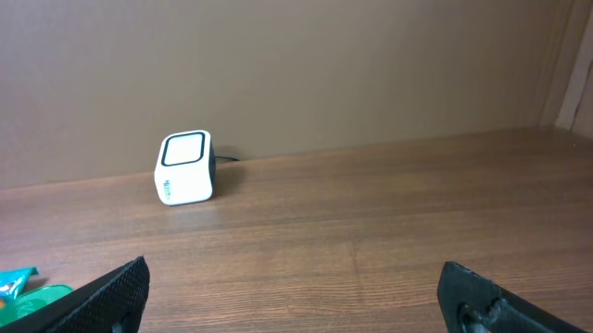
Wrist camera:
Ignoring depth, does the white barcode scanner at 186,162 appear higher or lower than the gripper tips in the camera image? higher
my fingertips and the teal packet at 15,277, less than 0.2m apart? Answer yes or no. no
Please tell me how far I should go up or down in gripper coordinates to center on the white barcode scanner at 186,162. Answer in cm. 12.9 down
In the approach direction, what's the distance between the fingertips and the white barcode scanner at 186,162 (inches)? 14.9
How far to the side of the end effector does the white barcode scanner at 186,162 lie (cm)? 17.9 to the left
